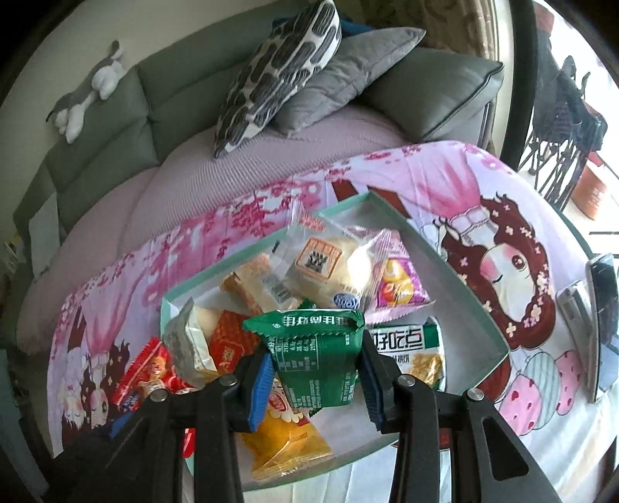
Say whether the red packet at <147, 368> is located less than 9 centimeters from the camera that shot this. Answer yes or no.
no
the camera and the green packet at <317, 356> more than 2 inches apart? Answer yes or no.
yes
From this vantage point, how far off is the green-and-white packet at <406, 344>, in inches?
6.7 inches
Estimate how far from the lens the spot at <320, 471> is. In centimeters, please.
13.2 centimeters
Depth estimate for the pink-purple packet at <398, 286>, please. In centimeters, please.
18.5 centimeters
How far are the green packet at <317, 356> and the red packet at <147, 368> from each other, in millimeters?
142 millimeters
